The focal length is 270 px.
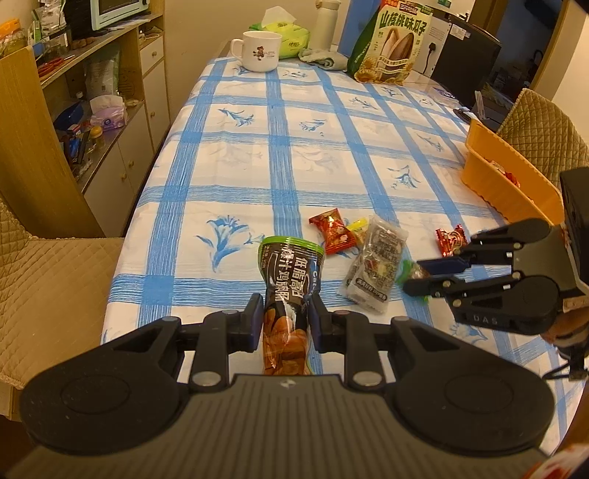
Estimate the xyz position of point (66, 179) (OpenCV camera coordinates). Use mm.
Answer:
(-602, -146, 559)

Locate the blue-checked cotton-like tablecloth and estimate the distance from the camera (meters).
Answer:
(312, 147), 0.363 meters

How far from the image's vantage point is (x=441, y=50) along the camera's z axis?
0.80m

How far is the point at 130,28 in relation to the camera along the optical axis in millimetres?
659

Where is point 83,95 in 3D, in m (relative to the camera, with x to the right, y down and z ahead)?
(-0.860, -0.580, 0.811)

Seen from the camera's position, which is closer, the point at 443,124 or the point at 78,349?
the point at 78,349

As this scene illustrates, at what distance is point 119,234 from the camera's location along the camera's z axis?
901mm

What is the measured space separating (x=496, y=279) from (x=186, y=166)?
334mm

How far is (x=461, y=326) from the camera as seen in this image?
9.09 inches

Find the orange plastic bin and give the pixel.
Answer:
[512, 177]

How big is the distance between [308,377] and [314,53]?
715mm

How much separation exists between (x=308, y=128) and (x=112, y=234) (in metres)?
0.82

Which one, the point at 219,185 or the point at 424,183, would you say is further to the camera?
the point at 424,183

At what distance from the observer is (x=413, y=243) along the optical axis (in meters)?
0.29

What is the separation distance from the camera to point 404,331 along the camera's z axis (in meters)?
0.08

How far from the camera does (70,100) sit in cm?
79.4

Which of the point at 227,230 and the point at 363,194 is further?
the point at 363,194

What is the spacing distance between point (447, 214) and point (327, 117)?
0.24 metres

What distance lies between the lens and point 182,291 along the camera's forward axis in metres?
0.22
